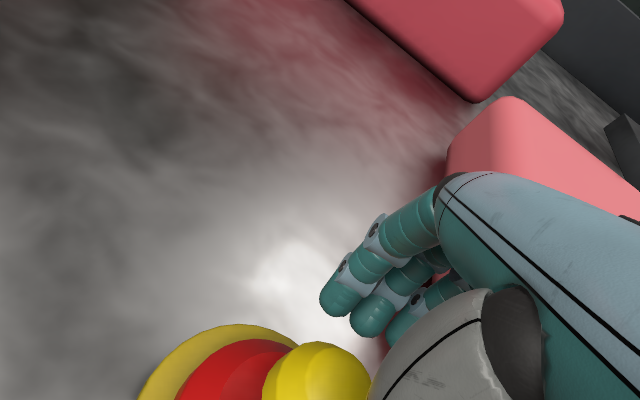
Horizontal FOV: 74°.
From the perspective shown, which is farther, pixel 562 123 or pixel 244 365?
pixel 562 123

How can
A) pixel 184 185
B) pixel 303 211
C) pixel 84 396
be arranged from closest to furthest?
1. pixel 84 396
2. pixel 184 185
3. pixel 303 211

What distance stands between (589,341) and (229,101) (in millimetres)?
318

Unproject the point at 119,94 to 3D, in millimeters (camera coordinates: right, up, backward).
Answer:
(-136, 72, -288)

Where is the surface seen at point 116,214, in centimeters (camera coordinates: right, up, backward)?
(-11.3, -0.8, -23.6)

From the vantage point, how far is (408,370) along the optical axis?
0.09 metres

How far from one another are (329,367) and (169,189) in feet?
0.55

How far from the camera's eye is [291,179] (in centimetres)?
32.7

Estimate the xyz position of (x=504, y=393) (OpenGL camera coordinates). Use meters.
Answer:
(0.033, -0.035, -0.076)

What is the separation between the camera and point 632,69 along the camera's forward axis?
1083mm

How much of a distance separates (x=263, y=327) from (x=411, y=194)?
0.714 feet

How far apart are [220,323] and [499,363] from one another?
0.18 metres

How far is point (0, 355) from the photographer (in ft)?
0.57

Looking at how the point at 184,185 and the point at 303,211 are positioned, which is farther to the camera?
the point at 303,211

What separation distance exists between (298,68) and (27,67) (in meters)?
0.24

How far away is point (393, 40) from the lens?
1.948 feet

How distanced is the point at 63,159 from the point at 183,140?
7.6 cm

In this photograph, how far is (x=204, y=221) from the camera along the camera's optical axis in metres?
0.26

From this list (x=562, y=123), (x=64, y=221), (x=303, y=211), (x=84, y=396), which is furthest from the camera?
(x=562, y=123)

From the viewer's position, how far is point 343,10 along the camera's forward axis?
1.899 feet

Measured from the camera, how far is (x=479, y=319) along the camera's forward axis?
8.3 cm

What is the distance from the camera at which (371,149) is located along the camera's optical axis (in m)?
0.41

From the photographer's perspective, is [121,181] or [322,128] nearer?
[121,181]
